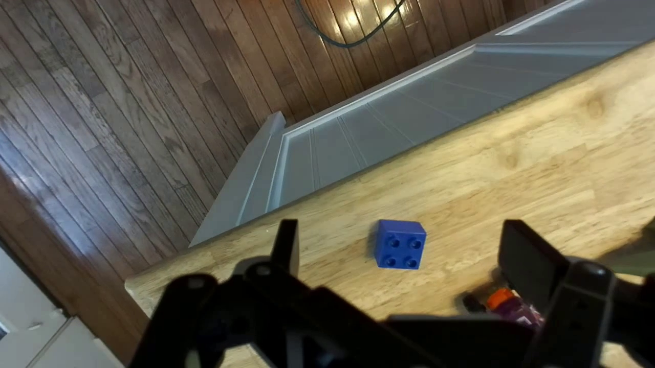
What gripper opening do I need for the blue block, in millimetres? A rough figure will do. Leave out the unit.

34

